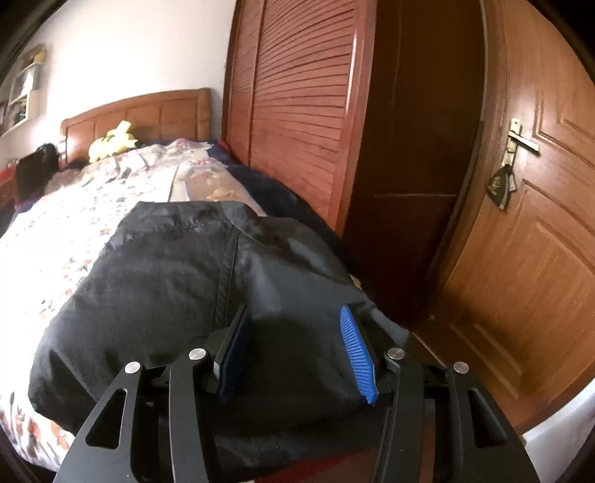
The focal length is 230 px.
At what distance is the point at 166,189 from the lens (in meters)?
0.65

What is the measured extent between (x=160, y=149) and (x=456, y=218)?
177.1cm

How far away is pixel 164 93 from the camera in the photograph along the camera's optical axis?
1.32 metres

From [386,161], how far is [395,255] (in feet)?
0.99

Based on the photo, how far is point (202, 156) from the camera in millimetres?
1172

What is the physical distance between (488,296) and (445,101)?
2.228 feet

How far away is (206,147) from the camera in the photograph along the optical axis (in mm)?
1375

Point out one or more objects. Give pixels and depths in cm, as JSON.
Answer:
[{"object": "garment", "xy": [185, 289], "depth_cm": 13.9}]

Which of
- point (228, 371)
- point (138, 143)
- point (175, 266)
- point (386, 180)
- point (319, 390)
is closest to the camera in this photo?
point (228, 371)

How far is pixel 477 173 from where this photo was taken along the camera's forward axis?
22.16 inches

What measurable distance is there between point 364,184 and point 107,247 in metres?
0.42

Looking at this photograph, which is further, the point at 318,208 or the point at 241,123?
the point at 241,123

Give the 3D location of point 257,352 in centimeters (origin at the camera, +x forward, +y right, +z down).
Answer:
(11.1, -2.1, 5.2)

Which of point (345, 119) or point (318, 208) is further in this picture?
point (318, 208)

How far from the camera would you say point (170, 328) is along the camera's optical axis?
113 mm

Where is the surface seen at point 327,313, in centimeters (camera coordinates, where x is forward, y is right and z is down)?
(13.3, 1.8, 3.6)

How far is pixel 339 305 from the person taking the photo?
0.14 meters

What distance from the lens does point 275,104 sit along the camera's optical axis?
650 mm
